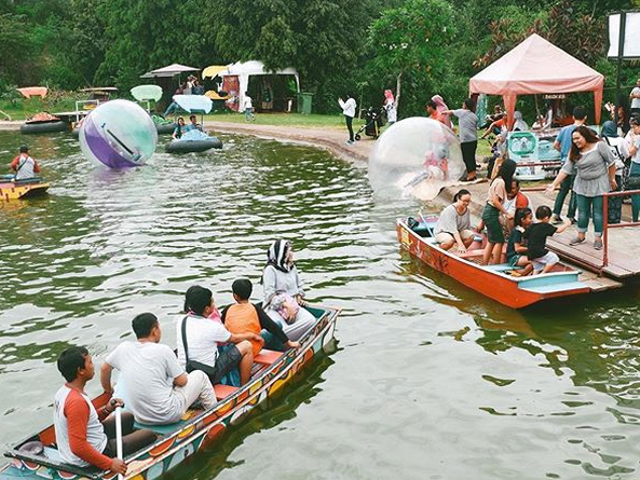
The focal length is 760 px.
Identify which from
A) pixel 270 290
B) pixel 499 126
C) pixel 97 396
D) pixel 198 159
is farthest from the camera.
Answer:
pixel 198 159

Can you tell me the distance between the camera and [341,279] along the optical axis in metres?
14.3

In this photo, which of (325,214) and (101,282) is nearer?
(101,282)

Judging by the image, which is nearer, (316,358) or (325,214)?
(316,358)

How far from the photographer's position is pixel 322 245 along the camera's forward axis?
1674 centimetres

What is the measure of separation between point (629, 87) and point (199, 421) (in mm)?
34108

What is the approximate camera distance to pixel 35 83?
67698mm

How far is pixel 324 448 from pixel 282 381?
59.3 inches

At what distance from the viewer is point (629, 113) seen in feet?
69.7

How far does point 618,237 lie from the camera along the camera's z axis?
1417cm

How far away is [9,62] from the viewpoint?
66155 mm

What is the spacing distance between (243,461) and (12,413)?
10.6 ft

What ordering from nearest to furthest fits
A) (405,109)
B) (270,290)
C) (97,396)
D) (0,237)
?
(97,396), (270,290), (0,237), (405,109)

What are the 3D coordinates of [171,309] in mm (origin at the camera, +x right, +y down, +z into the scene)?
(-2528, 1175, 13010)

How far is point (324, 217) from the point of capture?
1958 cm

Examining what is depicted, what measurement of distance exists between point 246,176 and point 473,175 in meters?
8.67

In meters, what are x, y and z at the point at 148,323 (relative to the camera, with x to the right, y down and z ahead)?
(-1.76, 0.86, 7.88)

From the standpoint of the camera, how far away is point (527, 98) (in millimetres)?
39174

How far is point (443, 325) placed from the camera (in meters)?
11.8

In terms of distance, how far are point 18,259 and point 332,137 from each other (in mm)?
19783

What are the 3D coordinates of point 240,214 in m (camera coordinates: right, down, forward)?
(-2.12, -0.69, 20.29)

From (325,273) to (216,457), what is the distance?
6.80 meters

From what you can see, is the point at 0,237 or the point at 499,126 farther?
the point at 499,126
